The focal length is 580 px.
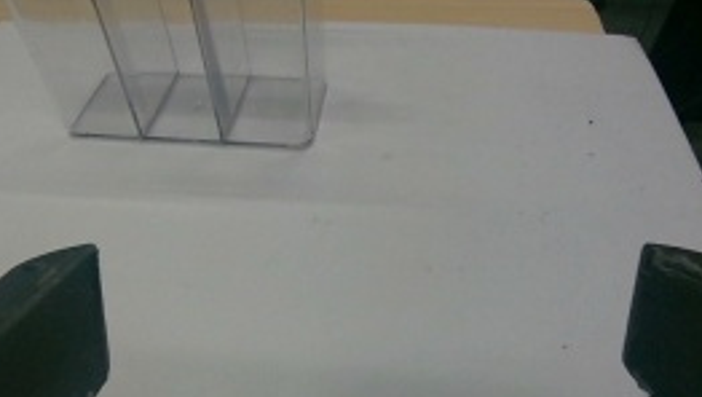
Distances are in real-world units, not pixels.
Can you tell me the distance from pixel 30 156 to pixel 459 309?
221mm

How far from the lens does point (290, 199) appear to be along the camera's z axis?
0.259m

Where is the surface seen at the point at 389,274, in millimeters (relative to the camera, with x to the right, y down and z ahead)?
(15, 30, 230)

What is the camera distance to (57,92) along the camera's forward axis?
0.896 feet

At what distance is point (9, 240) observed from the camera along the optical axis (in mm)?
244

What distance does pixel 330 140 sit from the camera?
28.7 cm

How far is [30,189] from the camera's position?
26.7 centimetres

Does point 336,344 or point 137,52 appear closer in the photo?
point 336,344

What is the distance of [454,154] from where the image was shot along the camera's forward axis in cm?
28.0

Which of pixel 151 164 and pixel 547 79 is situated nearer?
pixel 151 164

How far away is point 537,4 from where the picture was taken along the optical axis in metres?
0.421

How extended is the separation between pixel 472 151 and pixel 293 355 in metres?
0.134

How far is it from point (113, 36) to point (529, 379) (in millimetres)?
212

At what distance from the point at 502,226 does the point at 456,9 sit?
0.220m

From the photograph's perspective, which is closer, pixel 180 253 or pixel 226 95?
pixel 180 253

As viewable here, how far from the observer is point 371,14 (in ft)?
1.336

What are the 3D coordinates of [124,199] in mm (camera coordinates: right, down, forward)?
(-104, 1, 260)
